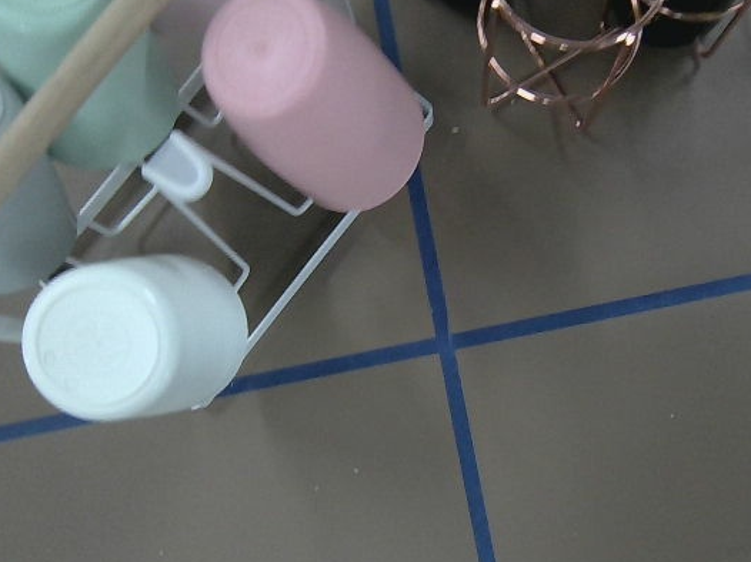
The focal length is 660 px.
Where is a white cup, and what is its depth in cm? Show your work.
Position in the image: (130, 337)
Edge pixels: (124, 260), (146, 415)
Span in pixels = √((146 − 124)² + (415 − 260)²) = 157 px
True span ≈ 6.3 cm
Distance = focal length × true span ÷ span in pixels = 660 × 6.3 ÷ 157 = 26.5 cm
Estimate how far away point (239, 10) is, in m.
0.260
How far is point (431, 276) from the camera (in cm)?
41.7
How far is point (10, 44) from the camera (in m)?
0.250
